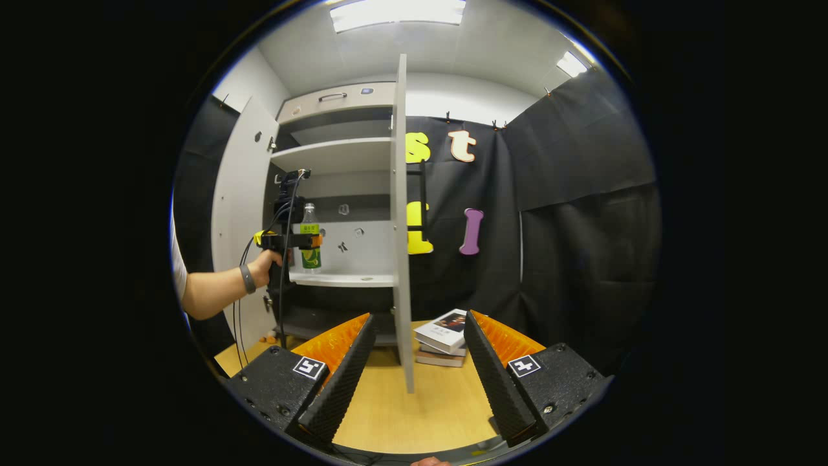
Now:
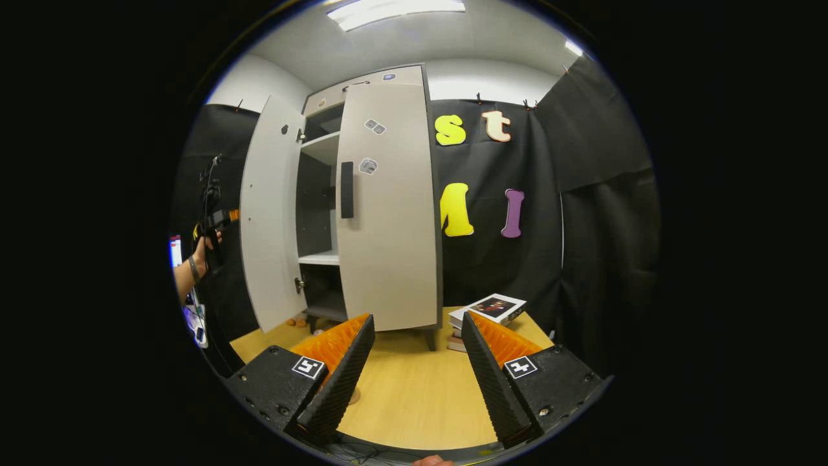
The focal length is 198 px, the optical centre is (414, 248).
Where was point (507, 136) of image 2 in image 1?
[471, 156]
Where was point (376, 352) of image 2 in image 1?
hidden
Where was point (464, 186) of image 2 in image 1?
[425, 205]
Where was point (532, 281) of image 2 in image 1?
[490, 296]
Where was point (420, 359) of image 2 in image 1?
[390, 373]
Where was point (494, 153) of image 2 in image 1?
[456, 172]
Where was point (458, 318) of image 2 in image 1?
[423, 333]
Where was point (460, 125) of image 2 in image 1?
[426, 144]
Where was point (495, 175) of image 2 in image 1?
[456, 194]
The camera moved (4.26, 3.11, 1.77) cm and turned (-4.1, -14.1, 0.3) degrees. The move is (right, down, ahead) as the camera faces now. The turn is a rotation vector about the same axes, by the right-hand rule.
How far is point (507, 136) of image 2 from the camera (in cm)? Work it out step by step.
In image 1: (471, 156)
Lens distortion: too large to triangulate
Estimated depth ≈ 85.2 cm
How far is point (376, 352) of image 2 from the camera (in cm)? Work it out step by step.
In image 1: hidden, so can't triangulate
Estimated depth ≈ 50.1 cm
